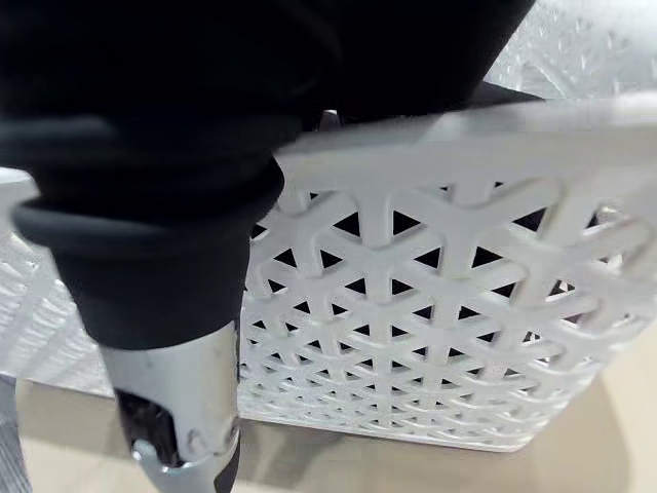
How long would a straight line from the perforated wall @ [431, 309] to pixel [578, 326] be?
[A] 3 centimetres
[B] 2 centimetres
[C] 5 centimetres
Answer: C
i need the depth for the perforated wall @ [431, 309]
[A] 5 centimetres
[B] 10 centimetres
[C] 3 centimetres
[D] 17 centimetres
Answer: B
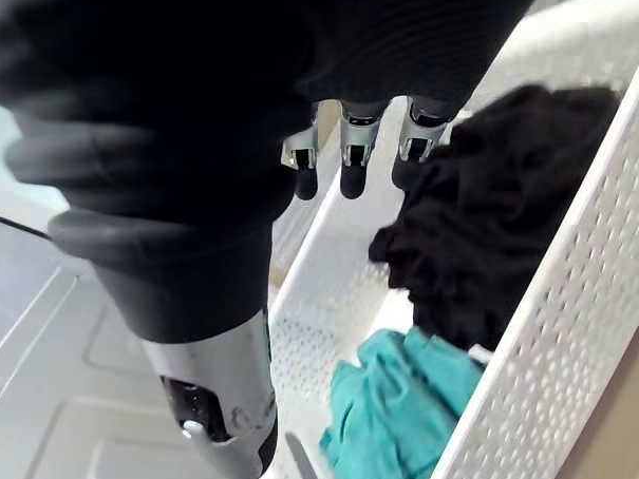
How long would a straight line from the teal garment @ [402, 410] to the black garment @ [486, 221] be?
[A] 16 centimetres
[B] 8 centimetres
Answer: A
i need the depth for the black garment @ [486, 221]
[A] 26 centimetres
[B] 38 centimetres
Answer: A
